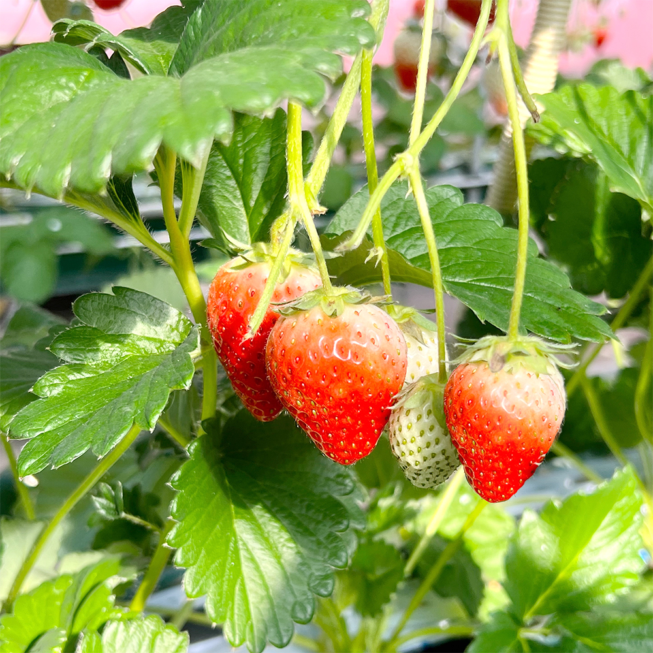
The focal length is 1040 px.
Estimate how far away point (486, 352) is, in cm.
28.1
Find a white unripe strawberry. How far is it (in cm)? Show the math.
Position in the image: (422, 434)
Opposite edges: (416, 382), (430, 486)
Apparent span = √((430 - 416)² + (486 - 382)²) = 105 px
Physical span ≈ 2.9 cm
Distance = focal length × physical span / apparent span = 1040 × 2.9 / 105 = 28.7 cm
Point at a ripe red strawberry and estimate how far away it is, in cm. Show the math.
Position in the image: (236, 320)
Opposite edges: (247, 409), (259, 251)
Apparent span = √((259 - 247)² + (409 - 251)²) = 158 px
Physical span ≈ 4.4 cm
Distance = focal length × physical span / apparent span = 1040 × 4.4 / 158 = 29.0 cm
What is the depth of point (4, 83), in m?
0.24
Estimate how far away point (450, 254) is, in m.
0.33
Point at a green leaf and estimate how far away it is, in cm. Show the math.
Position in the image: (468, 264)
Opposite edges: (341, 209), (611, 332)
Apparent span = √((611 - 341)² + (332 - 209)²) = 297 px
Physical span ≈ 9.2 cm
Distance = focal length × physical span / apparent span = 1040 × 9.2 / 297 = 32.2 cm
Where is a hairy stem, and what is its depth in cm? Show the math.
Position in the image: (520, 167)
Opposite edges: (507, 0), (517, 337)
Apparent span = √((517 - 507)² + (337 - 0)²) = 337 px
Physical span ≈ 8.2 cm
Distance = focal length × physical span / apparent span = 1040 × 8.2 / 337 = 25.3 cm
